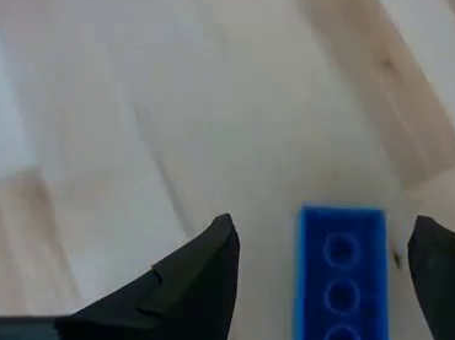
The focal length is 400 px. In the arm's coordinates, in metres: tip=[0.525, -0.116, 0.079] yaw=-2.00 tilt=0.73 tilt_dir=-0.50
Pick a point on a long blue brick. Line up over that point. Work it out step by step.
Long blue brick: pixel (342, 301)
Going straight down, the gripper lands at: (306, 261)
Offset right in the image ≈ 0.014 m
Offset up in the image ≈ -0.013 m
Image right, in the arm's axes = (cos(yaw), sin(yaw)) = (cos(-2.00), sin(-2.00)) = (-0.416, -0.909)
Image up, in the arm's axes = (-sin(yaw), cos(yaw)) = (0.909, -0.416)
Move = offset right * image right + offset up * image up = 0.014 * (-0.416, -0.909) + (-0.013) * (0.909, -0.416) = (-0.018, -0.007) m
Goal = tip + move = (0.525, -0.116) + (-0.018, -0.007) = (0.507, -0.123) m
Distance to move = sqrt((-0.018)^2 + (-0.007)^2) = 0.019 m
Lined up already (within 0.02 m)? 0.019 < 0.02, so yes
